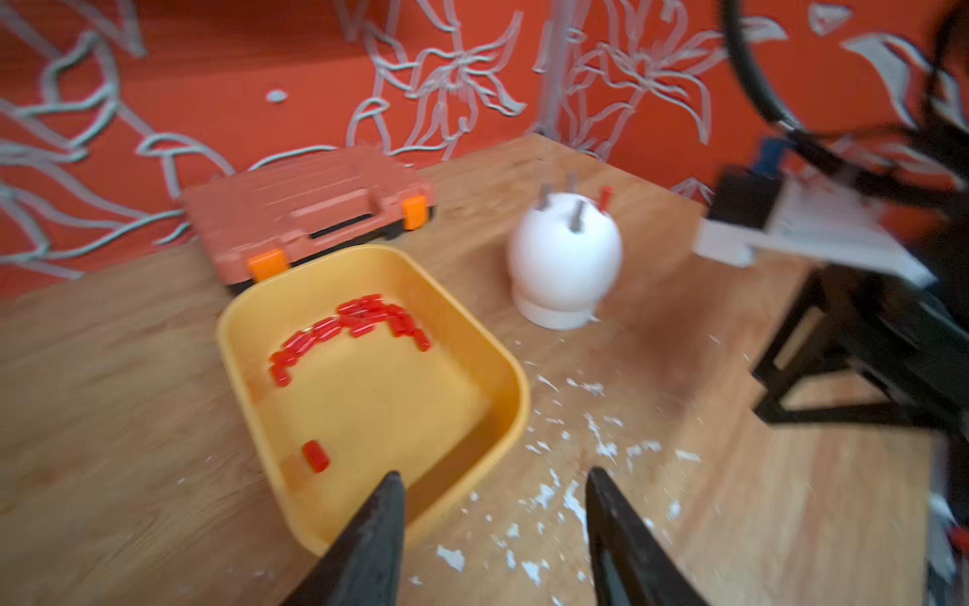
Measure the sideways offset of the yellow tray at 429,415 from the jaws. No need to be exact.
Left by 53 millimetres.
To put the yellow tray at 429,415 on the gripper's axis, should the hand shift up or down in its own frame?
Down.
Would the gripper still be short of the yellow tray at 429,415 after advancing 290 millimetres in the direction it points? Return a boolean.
False
